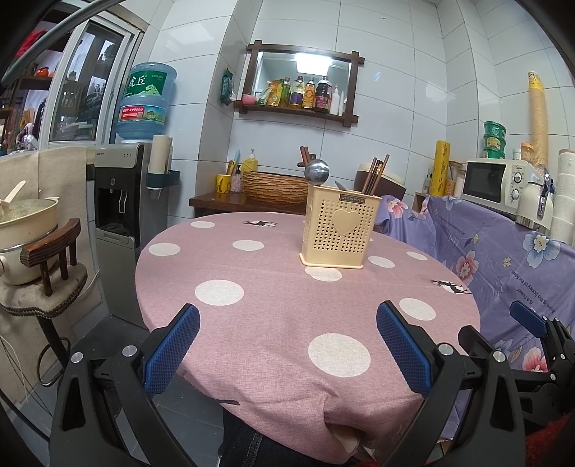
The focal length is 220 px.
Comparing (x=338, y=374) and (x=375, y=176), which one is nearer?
(x=338, y=374)

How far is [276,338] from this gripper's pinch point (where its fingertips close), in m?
0.12

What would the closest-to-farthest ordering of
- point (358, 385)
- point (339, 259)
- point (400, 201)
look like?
1. point (358, 385)
2. point (339, 259)
3. point (400, 201)

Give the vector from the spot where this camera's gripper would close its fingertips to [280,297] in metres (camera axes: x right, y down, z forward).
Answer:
(-0.011, 0.047, 0.183)

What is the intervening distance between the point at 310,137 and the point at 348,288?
45.50 inches

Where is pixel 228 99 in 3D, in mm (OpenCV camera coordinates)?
(-320, -764, 981)

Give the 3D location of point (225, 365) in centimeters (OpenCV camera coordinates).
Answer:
(-5.9, 11.8, 18.0)

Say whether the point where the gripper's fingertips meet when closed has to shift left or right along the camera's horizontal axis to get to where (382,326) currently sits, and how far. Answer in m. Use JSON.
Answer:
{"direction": "right", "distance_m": 0.050}

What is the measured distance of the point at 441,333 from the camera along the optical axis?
24.9 cm

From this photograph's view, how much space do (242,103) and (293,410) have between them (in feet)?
4.69

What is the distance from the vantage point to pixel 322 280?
0.38m

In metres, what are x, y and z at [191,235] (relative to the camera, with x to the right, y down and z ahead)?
(-0.236, -0.013, 0.503)

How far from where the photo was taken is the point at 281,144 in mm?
1289

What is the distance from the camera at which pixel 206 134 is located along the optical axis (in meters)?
0.97

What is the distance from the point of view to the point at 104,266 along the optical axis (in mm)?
847

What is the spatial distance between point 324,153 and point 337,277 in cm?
109.3

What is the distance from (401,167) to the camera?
4.166 feet

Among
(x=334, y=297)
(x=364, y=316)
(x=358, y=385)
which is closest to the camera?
(x=358, y=385)

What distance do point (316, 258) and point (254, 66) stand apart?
4.551 feet

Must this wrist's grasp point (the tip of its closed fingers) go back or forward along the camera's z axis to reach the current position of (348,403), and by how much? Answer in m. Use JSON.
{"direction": "forward", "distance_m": 0.022}

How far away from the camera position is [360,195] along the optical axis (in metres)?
0.39

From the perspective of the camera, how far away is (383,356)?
21.3cm

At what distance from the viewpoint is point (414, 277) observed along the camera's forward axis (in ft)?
1.44

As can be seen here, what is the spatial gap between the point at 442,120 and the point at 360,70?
2.240 feet

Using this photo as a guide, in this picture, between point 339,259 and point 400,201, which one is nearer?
point 339,259

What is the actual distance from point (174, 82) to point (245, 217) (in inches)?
35.33

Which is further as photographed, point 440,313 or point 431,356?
point 440,313
